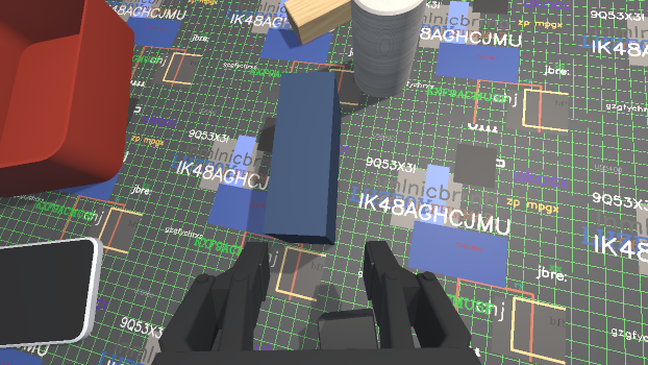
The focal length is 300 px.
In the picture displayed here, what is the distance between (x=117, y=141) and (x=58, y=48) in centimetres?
14.6

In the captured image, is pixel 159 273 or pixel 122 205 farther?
pixel 122 205

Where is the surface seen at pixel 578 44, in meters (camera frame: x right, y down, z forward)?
(0.201, -0.109, 0.236)

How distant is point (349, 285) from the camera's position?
206mm

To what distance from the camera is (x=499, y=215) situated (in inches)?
8.16

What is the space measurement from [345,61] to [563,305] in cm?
23.7

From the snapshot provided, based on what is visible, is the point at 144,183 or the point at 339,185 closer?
the point at 339,185

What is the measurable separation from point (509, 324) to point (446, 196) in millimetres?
89

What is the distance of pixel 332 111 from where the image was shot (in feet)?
0.603

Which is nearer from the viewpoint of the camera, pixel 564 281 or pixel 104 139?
pixel 564 281

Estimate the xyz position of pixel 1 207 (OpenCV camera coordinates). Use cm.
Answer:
(-28.5, 2.2, 26.2)

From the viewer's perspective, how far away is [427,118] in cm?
23.5

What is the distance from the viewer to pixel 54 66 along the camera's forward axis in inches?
11.74

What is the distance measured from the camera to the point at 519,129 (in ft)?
0.731

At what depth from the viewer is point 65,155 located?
0.698 ft

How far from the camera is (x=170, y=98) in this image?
272mm

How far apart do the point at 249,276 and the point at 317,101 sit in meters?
0.113
